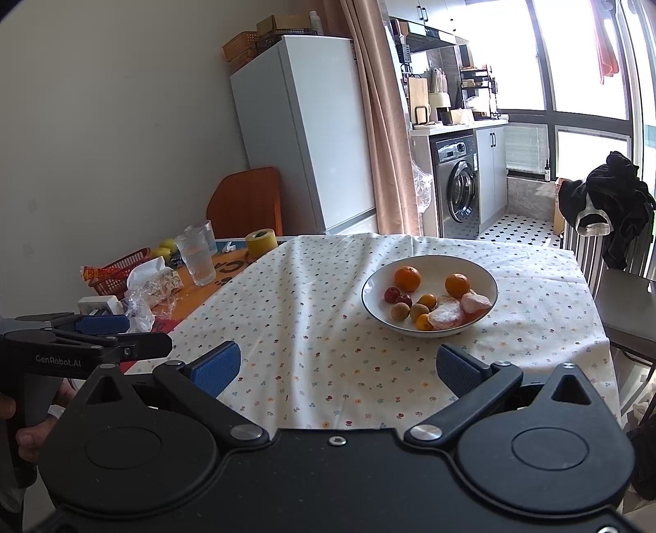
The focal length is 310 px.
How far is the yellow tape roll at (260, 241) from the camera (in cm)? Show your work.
Physical size ≈ 7.8 cm
Edges: (247, 247), (276, 239)
Size in the image = √((276 − 247)² + (247 − 239)²) = 30 px
Depth = focal length × physical size / size in the image = 310 × 7.8 / 30 = 80.6 cm
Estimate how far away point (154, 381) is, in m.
0.076
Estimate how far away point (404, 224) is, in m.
1.536
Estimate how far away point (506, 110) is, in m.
2.272
